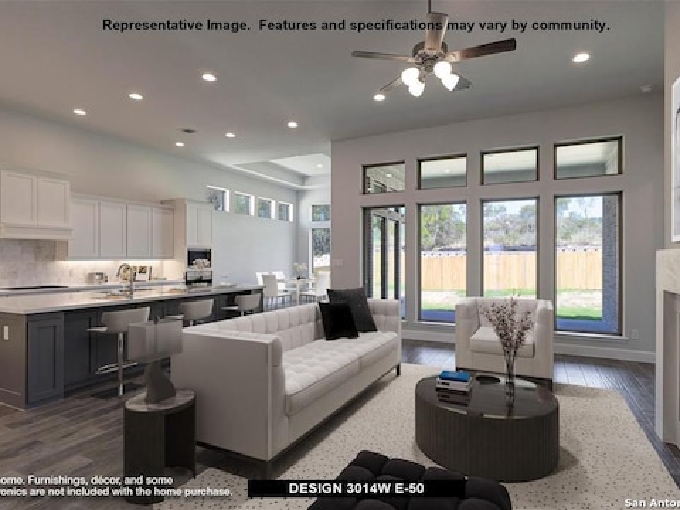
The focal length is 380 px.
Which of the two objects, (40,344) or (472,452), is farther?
(40,344)

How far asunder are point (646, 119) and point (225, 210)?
8.53m

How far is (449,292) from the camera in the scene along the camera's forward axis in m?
6.35

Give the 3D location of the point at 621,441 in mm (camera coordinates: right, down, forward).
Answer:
(2061, 1363, 2691)

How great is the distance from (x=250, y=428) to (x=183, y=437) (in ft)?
1.44

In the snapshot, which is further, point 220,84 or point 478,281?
point 478,281

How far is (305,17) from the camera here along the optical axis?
11.1 ft

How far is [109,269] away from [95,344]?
3.54 metres

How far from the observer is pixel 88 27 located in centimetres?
364

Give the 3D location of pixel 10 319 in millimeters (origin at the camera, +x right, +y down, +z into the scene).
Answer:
(-2946, 580, 3562)

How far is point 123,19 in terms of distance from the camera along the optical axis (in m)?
3.54

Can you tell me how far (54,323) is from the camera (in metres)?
3.64

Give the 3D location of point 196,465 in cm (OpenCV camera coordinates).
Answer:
(-90, 132, 244)

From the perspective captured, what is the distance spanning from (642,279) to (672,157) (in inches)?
114

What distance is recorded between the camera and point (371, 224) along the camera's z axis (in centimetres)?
699

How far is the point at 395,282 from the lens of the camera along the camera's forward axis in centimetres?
706

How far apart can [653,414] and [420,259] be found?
12.5 ft

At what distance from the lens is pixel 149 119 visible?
610 cm

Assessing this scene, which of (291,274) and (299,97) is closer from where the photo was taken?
(299,97)

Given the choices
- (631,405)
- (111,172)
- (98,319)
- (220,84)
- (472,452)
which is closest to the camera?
(472,452)

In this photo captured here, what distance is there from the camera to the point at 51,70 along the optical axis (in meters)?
4.50

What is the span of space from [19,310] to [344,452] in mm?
3063

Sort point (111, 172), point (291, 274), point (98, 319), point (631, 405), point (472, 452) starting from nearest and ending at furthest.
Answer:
point (472, 452), point (631, 405), point (98, 319), point (111, 172), point (291, 274)
